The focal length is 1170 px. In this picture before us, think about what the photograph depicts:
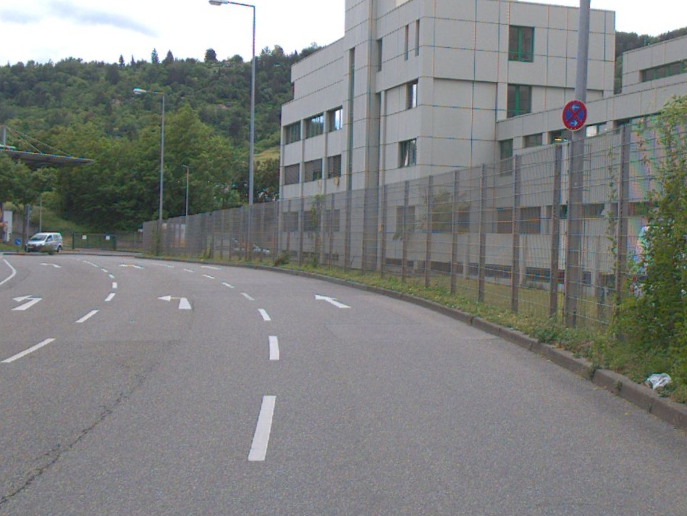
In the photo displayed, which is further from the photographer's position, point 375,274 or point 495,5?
point 495,5

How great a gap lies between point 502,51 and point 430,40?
16.1ft

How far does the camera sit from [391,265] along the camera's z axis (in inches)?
1207

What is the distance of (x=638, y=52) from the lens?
217 feet

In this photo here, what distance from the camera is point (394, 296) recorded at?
27.2 metres

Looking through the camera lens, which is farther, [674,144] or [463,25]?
[463,25]

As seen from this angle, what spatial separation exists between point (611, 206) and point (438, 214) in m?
11.9

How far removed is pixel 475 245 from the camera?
22210 millimetres

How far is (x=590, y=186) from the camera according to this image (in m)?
15.1

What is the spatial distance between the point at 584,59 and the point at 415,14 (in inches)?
449

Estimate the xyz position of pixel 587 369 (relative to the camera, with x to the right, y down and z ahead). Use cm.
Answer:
(262, 114, 1245)

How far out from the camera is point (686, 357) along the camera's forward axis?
33.0 ft

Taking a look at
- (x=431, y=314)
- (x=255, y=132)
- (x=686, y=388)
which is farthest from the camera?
(x=255, y=132)

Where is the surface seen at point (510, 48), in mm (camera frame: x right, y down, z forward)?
(11119, -13269, 76950)

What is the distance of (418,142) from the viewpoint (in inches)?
2844

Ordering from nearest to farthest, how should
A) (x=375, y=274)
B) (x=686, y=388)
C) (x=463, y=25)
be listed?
1. (x=686, y=388)
2. (x=375, y=274)
3. (x=463, y=25)

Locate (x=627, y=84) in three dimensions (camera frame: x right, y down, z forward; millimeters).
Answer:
(16562, -9630, 67264)

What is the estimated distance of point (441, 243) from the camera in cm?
2540

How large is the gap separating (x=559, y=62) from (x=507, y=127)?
241 inches

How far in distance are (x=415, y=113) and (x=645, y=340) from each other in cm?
6227

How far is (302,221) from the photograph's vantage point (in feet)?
144

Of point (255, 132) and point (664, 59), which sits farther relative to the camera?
point (664, 59)

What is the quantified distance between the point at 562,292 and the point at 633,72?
5284cm
